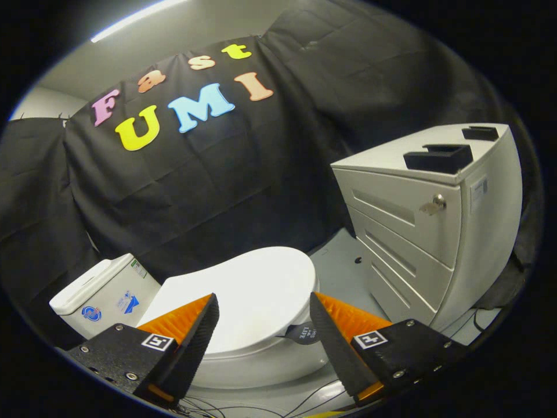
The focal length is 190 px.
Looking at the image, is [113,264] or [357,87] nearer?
[113,264]

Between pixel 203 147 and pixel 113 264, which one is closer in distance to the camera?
pixel 113 264

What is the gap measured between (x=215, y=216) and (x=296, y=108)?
2.905 feet

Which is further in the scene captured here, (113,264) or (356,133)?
(356,133)

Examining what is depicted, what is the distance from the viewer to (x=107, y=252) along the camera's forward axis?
0.78m

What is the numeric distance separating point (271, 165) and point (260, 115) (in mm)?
376

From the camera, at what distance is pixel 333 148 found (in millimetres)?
1045

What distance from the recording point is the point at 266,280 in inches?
13.96

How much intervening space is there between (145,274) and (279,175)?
2.948 ft

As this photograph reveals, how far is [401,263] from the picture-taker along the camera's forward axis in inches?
12.38

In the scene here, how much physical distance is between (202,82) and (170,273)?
1400 mm

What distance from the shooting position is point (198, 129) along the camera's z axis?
937 mm

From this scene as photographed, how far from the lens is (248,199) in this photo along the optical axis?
3.495 feet

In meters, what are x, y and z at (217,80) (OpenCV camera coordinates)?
(-0.374, -0.969, 0.917)

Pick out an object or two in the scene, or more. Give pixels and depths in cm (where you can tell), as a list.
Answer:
- bowl (261, 363)
- black cloth wall (216, 180): 100.1 cm

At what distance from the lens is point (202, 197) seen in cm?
98.7

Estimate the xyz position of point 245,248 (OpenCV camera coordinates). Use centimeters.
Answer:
(-19.4, 26.7, 109.5)

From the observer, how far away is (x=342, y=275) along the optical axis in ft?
2.77
